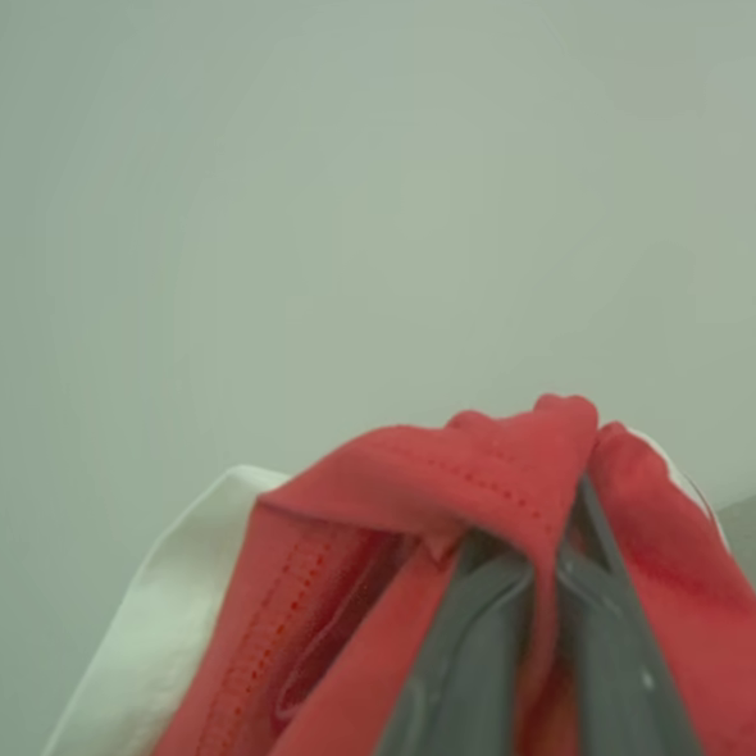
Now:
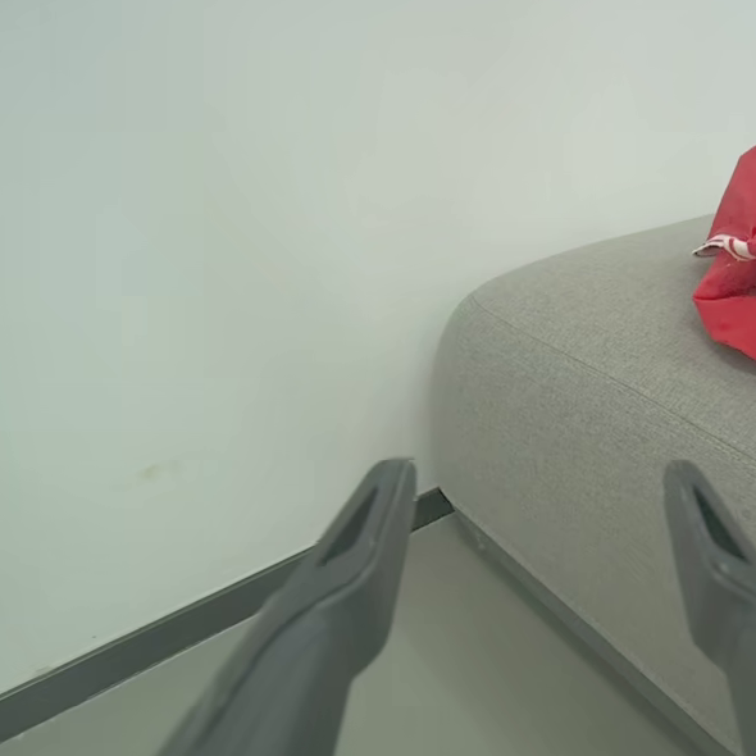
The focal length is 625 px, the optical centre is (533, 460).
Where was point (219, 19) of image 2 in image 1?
[424, 415]
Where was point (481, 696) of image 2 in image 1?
out of view
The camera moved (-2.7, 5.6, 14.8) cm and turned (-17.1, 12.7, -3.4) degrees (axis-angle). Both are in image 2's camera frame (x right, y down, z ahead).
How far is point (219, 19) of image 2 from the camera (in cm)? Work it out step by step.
Same point in image 1: (424, 415)
Lens distortion: too large to triangulate
Estimated depth ≈ 38.7 cm
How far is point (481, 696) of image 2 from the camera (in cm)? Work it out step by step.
Same point in image 1: out of view, so can't triangulate
Estimated depth ≈ 60.5 cm
